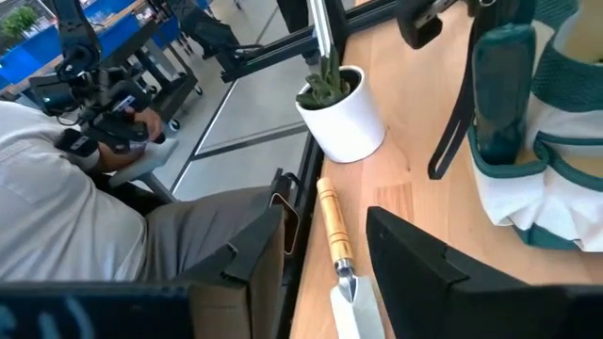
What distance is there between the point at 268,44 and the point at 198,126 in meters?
2.31

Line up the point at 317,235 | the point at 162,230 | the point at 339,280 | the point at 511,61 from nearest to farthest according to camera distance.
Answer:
the point at 511,61 → the point at 339,280 → the point at 317,235 → the point at 162,230

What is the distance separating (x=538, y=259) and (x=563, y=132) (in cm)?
10.9

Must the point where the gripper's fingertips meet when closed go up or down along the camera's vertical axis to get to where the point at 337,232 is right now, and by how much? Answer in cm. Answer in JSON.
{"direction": "down", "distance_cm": 3.6}

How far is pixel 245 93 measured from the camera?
9.161ft

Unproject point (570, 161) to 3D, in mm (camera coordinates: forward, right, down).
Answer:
(127, 113, -2)

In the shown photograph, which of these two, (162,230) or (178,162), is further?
(178,162)

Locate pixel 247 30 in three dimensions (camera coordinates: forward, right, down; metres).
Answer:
(4.082, -0.706, -1.833)

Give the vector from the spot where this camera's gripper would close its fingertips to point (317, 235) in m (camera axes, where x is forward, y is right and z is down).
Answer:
(0.172, 0.005, 0.045)

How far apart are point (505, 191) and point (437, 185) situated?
0.11 m

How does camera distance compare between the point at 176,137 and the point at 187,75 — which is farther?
the point at 187,75

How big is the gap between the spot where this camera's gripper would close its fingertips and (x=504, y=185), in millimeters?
99

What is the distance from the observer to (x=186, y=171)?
2297mm

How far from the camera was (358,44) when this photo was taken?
0.51 m

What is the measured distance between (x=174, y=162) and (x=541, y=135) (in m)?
2.64

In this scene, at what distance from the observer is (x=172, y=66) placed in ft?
11.13

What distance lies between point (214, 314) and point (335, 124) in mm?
258

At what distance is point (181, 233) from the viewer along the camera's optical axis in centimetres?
68.4

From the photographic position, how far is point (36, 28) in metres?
2.70

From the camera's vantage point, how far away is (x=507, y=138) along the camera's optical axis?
0.408 feet

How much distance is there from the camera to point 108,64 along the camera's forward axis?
2.39 metres

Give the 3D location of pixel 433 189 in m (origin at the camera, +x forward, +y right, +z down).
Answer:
(0.257, 0.113, 0.019)

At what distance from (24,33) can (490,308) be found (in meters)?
3.76

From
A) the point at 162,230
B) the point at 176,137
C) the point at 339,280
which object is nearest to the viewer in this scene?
the point at 339,280

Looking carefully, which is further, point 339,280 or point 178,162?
point 178,162

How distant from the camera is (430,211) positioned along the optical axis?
245 millimetres

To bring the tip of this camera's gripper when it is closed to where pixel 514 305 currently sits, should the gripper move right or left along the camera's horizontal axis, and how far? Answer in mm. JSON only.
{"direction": "right", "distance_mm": 21}
